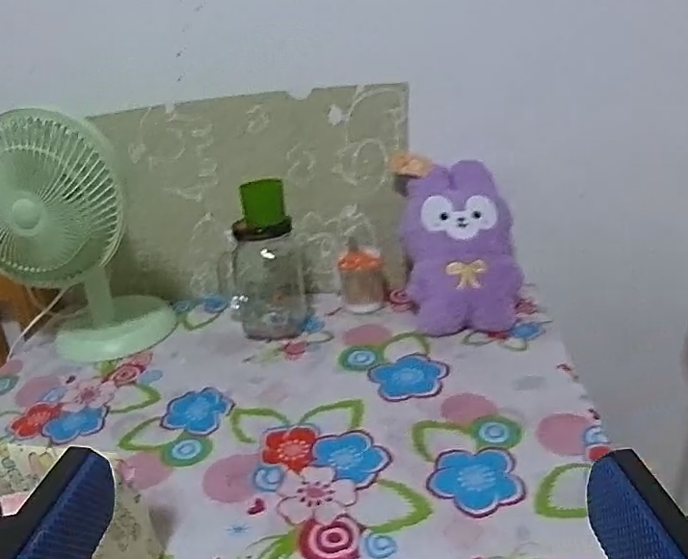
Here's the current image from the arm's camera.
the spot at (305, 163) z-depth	778 millimetres
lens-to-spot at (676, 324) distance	822 millimetres
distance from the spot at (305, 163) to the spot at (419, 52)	209 millimetres
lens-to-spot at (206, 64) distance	735 millimetres
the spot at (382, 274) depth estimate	815 millimetres
